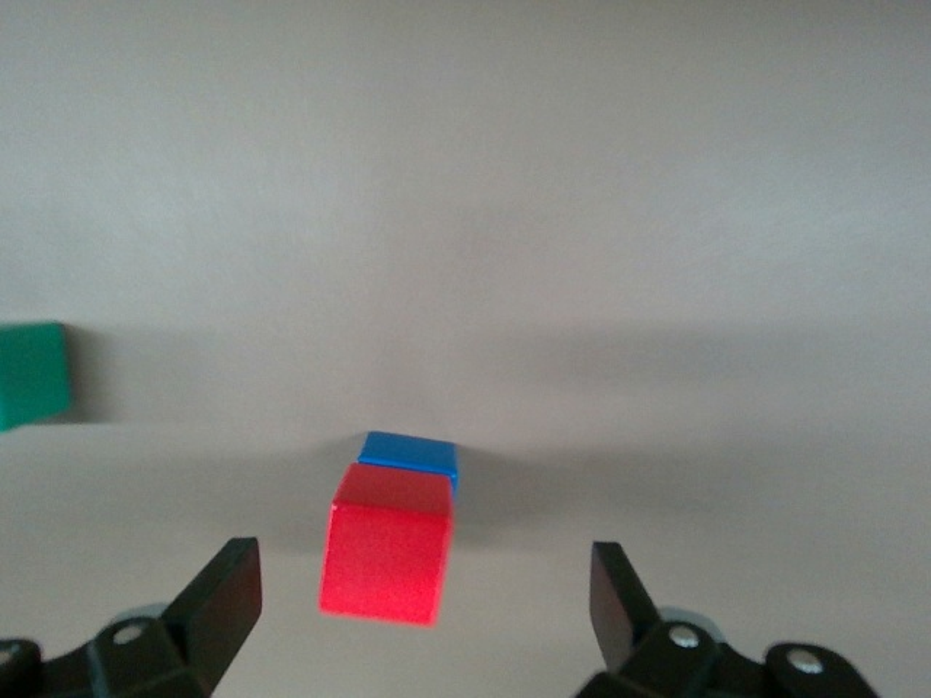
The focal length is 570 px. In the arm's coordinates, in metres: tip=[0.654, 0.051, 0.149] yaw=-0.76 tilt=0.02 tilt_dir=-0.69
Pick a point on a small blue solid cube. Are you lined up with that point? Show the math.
Small blue solid cube: at (383, 450)
Spot straight below the gripper: (442, 424)
Error right in the image: about -0.031 m
Error up in the image: about -0.006 m
Image right, in the arm's axes = (cos(yaw), sin(yaw)) = (cos(-0.76), sin(-0.76)) = (0.725, -0.689)
Image up, in the arm's axes = (-sin(yaw), cos(yaw)) = (0.689, 0.725)
Move = error right * image right + error up * image up = -0.031 * (0.725, -0.689) + (-0.006) * (0.689, 0.725) = (-0.027, 0.017) m
Target = tip + move = (0.654, 0.051) + (-0.027, 0.017) = (0.627, 0.068) m
Length of the move = sqrt((-0.027)^2 + 0.017^2) = 0.032 m
Lined up (within 0.02 m)? 0.032 >= 0.02, so no
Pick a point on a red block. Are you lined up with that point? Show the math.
Red block: at (389, 534)
Spot straight below the gripper: (442, 424)
Error right in the image: about -0.021 m
Error up in the image: about -0.026 m
Image right, in the arm's axes = (cos(yaw), sin(yaw)) = (cos(-0.76), sin(-0.76)) = (0.725, -0.689)
Image up, in the arm's axes = (-sin(yaw), cos(yaw)) = (0.689, 0.725)
Move = error right * image right + error up * image up = -0.021 * (0.725, -0.689) + (-0.026) * (0.689, 0.725) = (-0.033, -0.004) m
Target = tip + move = (0.654, 0.051) + (-0.033, -0.004) = (0.621, 0.047) m
Length of the move = sqrt((-0.033)^2 + (-0.004)^2) = 0.033 m
Lined up (within 0.02 m)? 0.033 >= 0.02, so no
